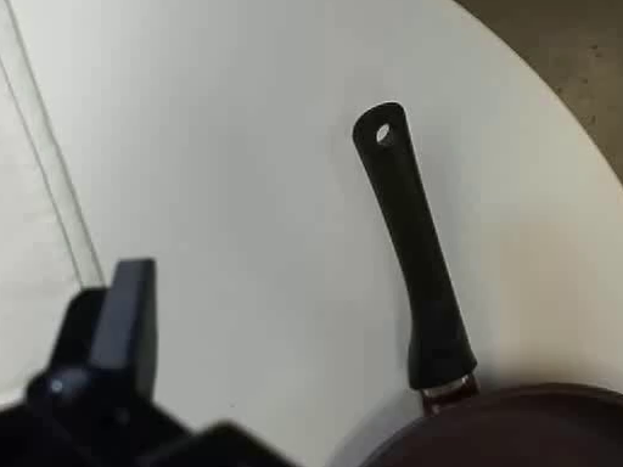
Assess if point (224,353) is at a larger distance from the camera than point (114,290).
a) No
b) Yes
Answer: b
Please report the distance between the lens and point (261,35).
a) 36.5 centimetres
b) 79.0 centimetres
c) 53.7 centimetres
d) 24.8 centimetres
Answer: c
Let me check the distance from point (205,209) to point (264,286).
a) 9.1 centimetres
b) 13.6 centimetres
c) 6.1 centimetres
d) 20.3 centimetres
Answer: c
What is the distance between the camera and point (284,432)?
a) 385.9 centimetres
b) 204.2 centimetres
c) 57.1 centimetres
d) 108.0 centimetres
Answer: c
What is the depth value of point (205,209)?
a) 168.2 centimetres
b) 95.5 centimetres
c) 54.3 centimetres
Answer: c
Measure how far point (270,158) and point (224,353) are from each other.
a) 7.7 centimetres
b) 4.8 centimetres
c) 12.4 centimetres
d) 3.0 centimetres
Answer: c
